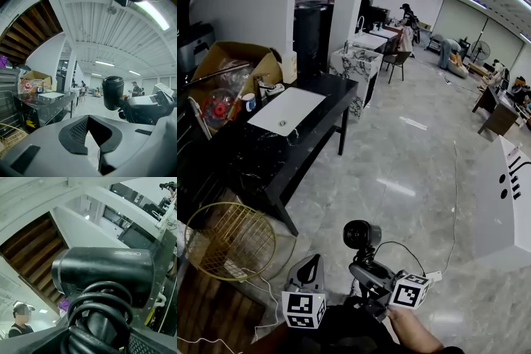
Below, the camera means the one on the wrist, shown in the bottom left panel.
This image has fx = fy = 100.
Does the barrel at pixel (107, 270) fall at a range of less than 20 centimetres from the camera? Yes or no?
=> yes
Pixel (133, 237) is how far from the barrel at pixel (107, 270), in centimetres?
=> Roughly 199.2 centimetres.
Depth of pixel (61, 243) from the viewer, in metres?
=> 2.469 metres from the camera.
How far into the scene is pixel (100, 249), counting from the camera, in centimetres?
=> Roughly 12.0 centimetres from the viewpoint.
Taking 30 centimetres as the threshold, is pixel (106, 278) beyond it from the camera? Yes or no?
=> no
